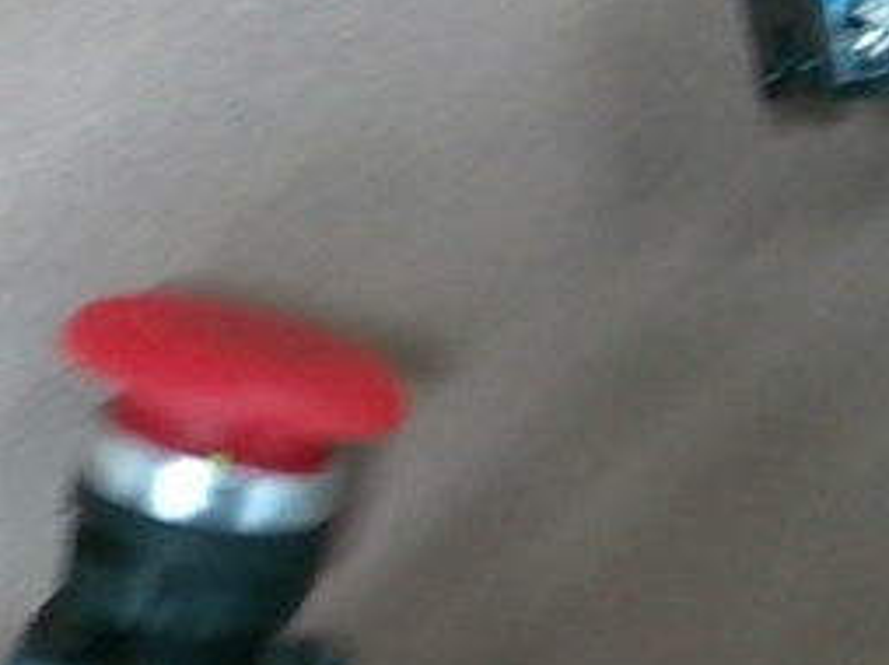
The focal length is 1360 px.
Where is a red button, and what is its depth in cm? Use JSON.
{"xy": [239, 379], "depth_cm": 14.0}
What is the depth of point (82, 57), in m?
0.169
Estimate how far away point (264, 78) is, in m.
0.169
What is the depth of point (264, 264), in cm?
17.0
